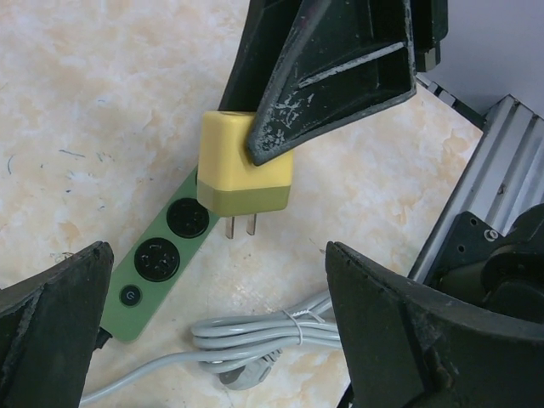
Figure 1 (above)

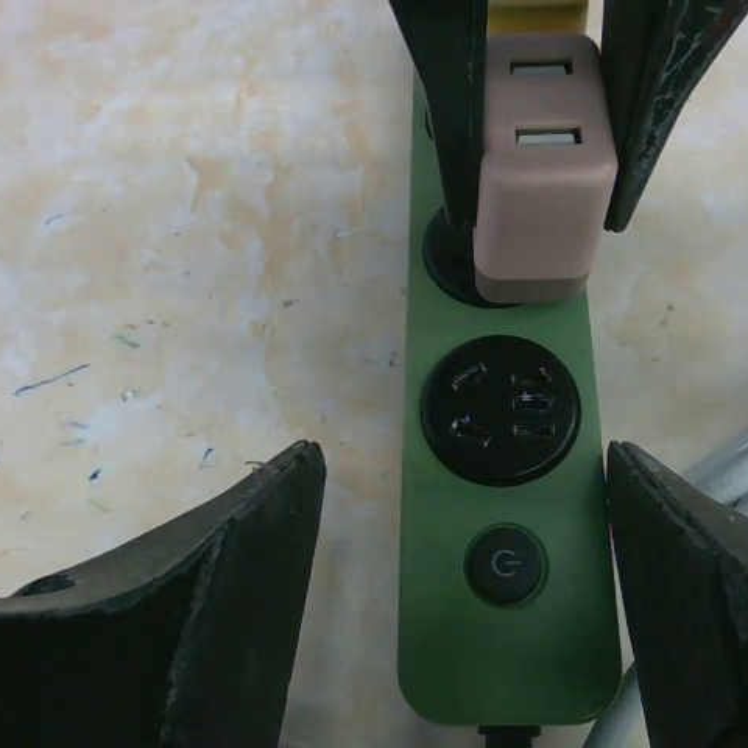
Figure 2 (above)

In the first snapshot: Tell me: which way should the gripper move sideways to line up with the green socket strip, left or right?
left

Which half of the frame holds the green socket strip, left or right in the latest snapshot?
right

